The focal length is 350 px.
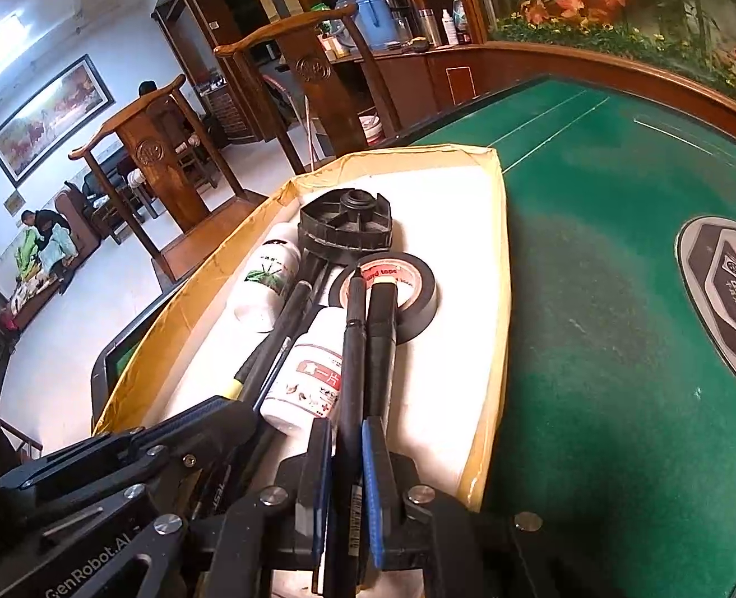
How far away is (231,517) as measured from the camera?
62 mm

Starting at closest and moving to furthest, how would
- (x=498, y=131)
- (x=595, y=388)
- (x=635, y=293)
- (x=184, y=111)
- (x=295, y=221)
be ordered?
(x=595, y=388) → (x=635, y=293) → (x=295, y=221) → (x=498, y=131) → (x=184, y=111)

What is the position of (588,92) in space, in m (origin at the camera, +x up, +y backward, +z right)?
(0.360, -0.416, 0.374)

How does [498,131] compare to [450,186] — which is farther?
[498,131]

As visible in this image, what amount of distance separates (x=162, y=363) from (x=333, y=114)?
96.4 centimetres

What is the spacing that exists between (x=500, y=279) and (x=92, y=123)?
5.232 m

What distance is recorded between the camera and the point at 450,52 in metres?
1.123

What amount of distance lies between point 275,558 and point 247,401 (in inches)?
3.98

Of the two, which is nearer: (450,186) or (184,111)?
(450,186)

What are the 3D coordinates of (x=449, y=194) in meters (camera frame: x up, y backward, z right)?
(0.076, -0.237, 0.059)

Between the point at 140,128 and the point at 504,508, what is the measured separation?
1264 millimetres

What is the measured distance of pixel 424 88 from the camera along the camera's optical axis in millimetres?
1284

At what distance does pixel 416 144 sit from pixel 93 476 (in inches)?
15.98

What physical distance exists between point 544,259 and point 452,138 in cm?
22.2

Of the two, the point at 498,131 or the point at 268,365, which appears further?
the point at 498,131

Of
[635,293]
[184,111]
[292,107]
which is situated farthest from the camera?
[292,107]

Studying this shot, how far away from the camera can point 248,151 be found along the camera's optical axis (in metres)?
3.392

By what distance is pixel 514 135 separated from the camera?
0.332 m

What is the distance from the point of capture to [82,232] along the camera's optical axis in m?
2.959

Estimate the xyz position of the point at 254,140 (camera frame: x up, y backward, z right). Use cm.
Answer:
(188.0, -357.6, -128.5)

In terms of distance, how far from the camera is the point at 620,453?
0.111 meters

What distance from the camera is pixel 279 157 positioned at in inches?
112.31

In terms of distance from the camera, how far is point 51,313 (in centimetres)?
261.2
